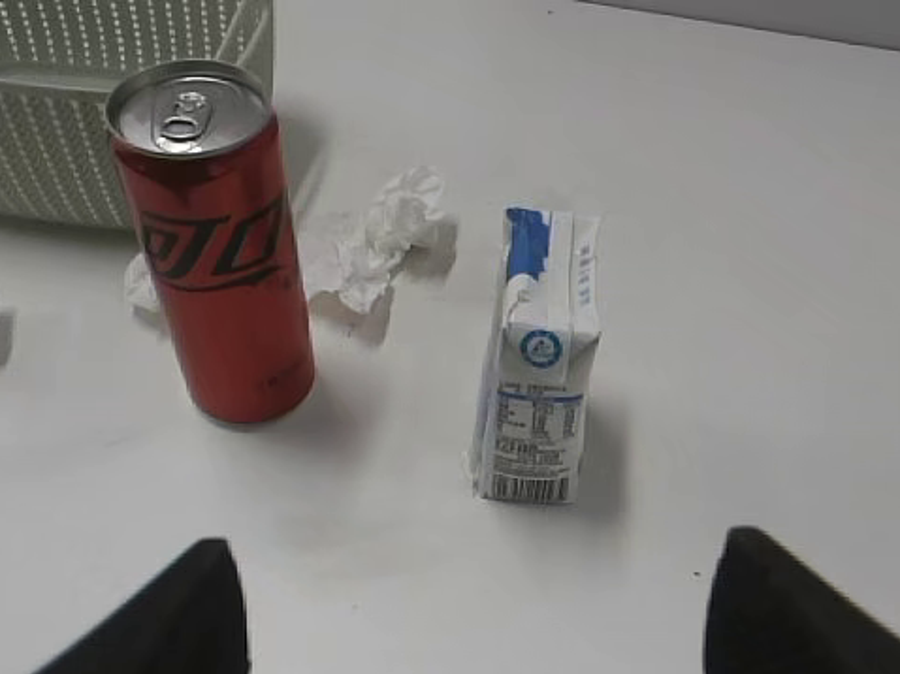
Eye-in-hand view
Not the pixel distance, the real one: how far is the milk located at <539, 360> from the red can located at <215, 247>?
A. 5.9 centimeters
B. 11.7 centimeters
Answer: B
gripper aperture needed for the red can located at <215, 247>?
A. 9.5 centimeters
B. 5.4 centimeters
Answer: B
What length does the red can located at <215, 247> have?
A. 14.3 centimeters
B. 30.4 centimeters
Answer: A
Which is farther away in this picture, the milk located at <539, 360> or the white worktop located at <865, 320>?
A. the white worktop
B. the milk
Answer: A
